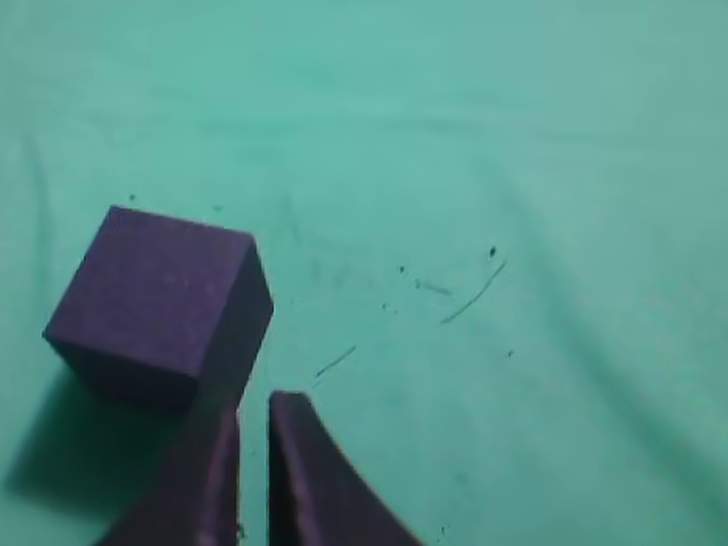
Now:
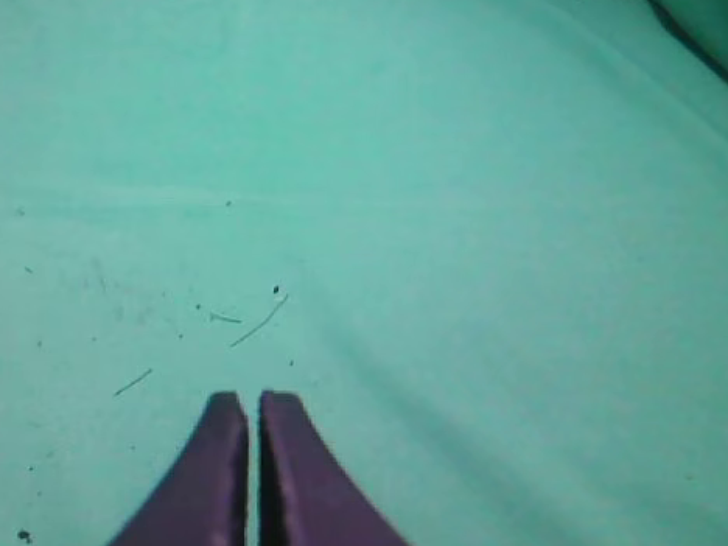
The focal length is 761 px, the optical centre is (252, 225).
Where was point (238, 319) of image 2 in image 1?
[448, 290]
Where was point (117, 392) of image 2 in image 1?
[319, 372]
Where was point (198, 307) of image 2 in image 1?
[402, 269]
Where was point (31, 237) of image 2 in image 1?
[217, 162]
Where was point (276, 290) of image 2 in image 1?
[491, 252]
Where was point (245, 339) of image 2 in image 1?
[455, 317]
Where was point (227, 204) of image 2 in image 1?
[432, 128]
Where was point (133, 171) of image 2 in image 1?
[321, 75]
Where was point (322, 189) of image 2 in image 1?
[548, 109]
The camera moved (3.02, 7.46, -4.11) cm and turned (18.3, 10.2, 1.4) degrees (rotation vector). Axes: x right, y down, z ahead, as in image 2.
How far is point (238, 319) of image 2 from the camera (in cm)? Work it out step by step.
Same point in image 1: (448, 290)
Lens distortion: small
Without the rotation = (448, 290) rotated by (-18.3, -10.2, -1.4) degrees = (322, 542)
Parallax in y = 542 - 319 = 223 px
Pixels from centre = 542 - 225 = 317 px
Depth = (focal length * move down - pixels from centre * move ahead) / parallax = (761 * 7.46 - 317 * (-4.11)) / 223 = (5677.06 - (-1302.87)) / 223 = 6979.93 / 223 = 31.3 cm
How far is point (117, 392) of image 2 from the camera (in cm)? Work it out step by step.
Same point in image 1: (319, 372)
Lens distortion: small
Without the rotation = (319, 372) rotated by (-18.3, -10.2, -1.4) degrees = (189, 651)
Parallax in y = 651 - 392 = 259 px
Pixels from centre = 651 - 225 = 426 px
Depth = (focal length * move down - pixels from centre * move ahead) / parallax = (761 * 7.46 - 426 * (-4.11)) / 259 = (5677.06 - (-1750.86)) / 259 = 7427.92 / 259 = 28.7 cm
